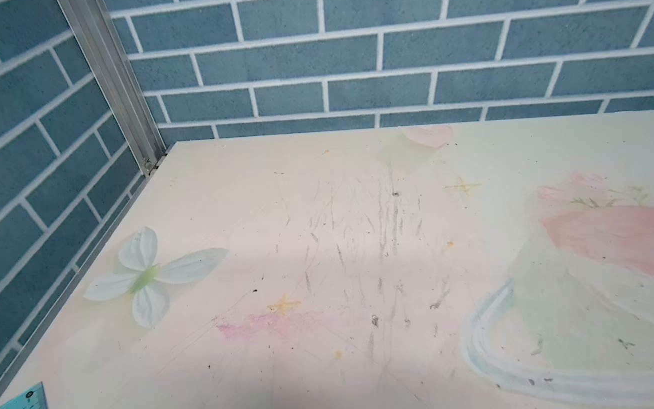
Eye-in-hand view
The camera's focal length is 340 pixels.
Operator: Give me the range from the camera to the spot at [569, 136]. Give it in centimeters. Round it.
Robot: 37 cm
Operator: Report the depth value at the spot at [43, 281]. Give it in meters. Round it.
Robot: 0.31 m
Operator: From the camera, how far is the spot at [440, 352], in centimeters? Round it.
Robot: 20 cm
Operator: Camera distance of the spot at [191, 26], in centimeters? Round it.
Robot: 40 cm
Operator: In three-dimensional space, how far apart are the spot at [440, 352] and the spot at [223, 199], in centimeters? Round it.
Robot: 24 cm
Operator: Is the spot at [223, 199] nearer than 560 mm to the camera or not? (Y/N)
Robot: Y
